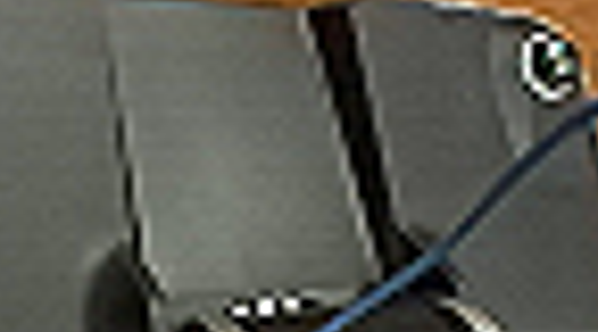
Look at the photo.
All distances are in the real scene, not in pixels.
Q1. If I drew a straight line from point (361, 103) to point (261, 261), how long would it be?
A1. Approximately 146 mm.

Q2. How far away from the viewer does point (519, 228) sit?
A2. The depth is 602 mm.

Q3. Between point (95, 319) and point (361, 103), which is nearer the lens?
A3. The nearer one is point (95, 319).

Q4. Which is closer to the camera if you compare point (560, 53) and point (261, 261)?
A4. Point (261, 261) is nearer the lens.

